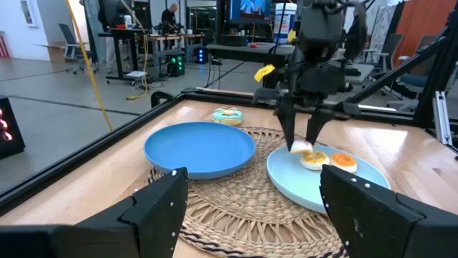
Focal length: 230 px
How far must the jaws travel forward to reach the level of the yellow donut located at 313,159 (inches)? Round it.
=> Something like 10 in.
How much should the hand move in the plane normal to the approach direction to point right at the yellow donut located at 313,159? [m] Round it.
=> The gripper should go 0.13 m right and 0.13 m down.
